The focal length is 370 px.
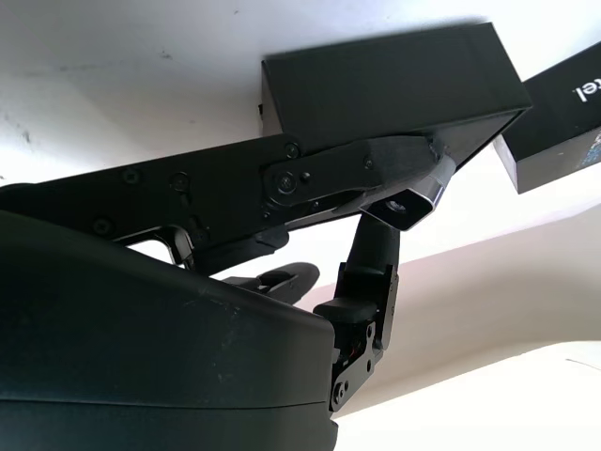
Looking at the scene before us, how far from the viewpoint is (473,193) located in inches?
15.09

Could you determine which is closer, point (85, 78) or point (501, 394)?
point (85, 78)

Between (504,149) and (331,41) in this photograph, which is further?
(504,149)

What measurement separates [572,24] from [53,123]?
22.1 centimetres

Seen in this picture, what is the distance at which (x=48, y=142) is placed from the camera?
0.137 metres

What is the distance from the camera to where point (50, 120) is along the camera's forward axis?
12.7 cm

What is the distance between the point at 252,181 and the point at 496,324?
1.211 m

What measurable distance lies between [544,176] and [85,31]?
0.870ft

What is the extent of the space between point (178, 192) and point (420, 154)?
7.4 centimetres

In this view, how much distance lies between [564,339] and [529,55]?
1.117 m

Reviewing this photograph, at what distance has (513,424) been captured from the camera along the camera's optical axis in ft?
3.072

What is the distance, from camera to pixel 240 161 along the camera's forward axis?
86 mm

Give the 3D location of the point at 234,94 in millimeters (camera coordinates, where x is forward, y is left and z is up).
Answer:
(143, 29, 51)

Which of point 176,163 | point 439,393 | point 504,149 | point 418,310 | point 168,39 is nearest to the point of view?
point 176,163

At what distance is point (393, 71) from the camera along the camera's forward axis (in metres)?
0.129

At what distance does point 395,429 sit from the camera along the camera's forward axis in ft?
3.068

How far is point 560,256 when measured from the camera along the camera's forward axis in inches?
40.73

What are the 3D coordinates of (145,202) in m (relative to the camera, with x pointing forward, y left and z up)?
(0.076, 0.034, 0.005)

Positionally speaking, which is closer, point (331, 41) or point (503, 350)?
point (331, 41)

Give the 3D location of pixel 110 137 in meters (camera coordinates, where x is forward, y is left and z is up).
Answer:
(0.145, 0.078, 0.035)

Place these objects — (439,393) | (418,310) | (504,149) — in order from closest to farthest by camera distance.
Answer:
(504,149), (439,393), (418,310)

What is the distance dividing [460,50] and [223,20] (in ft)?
0.280

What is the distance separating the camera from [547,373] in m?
0.988
